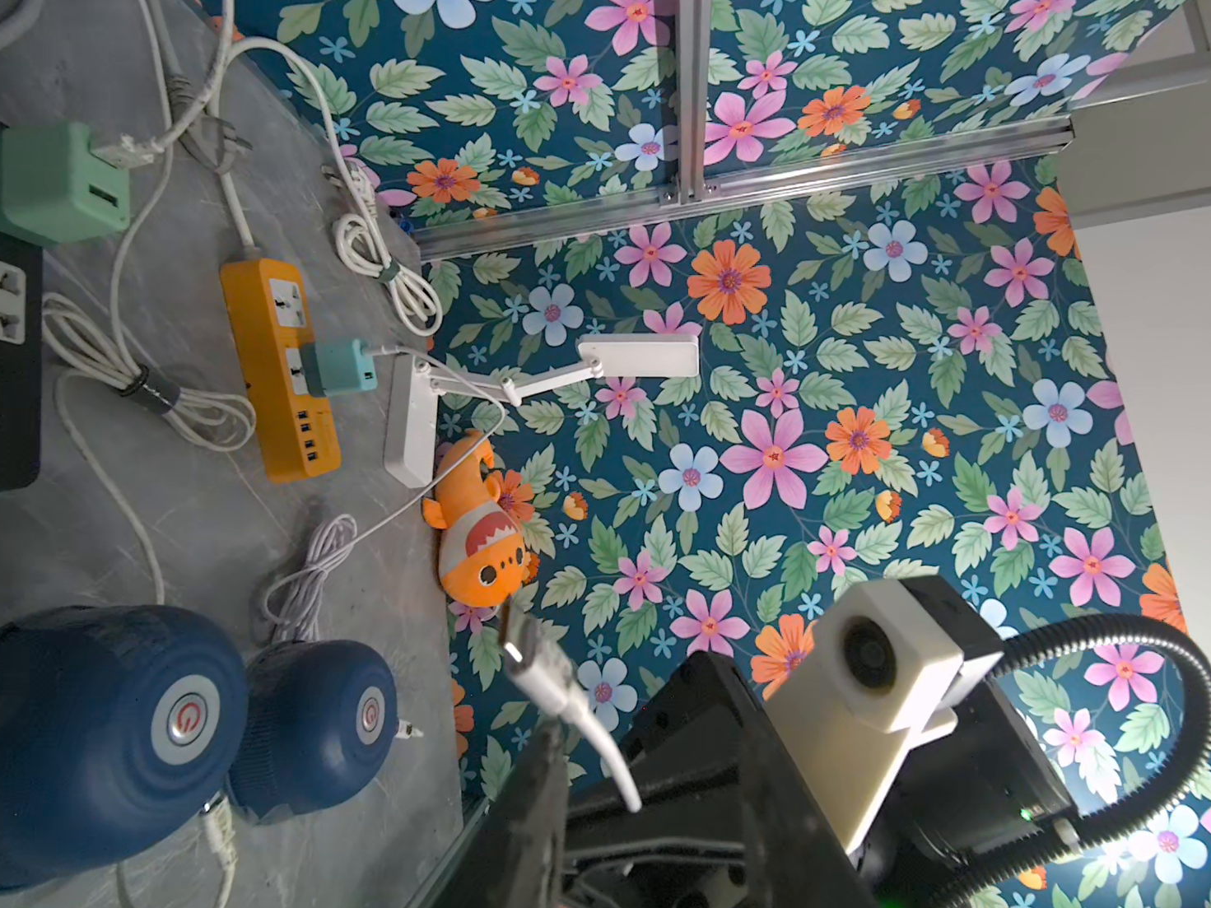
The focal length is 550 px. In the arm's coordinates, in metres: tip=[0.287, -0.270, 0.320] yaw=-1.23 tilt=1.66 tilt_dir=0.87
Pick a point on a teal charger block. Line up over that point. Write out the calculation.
Teal charger block: at (54, 196)
Spot straight below the gripper: left of the image
Error right in the image ≈ -0.202 m (measured parallel to the ground, though from here the point appears right of the landing spot)
Error up in the image ≈ 0.131 m
Image right, in the arm's axes = (cos(yaw), sin(yaw)) = (cos(-1.23), sin(-1.23)) = (0.334, -0.942)
Image up, in the arm's axes = (-sin(yaw), cos(yaw)) = (0.942, 0.334)
Move = error right × image right + error up × image up = -0.202 × (0.334, -0.942) + 0.131 × (0.942, 0.334) = (0.056, 0.234) m
New position = tip + move = (0.287, -0.270) + (0.056, 0.234) = (0.343, -0.036) m
Length of the move = √(0.056² + 0.234²) = 0.241 m
Lined up before the move (within 0.02 m)? 0.241 ≥ 0.02, so no
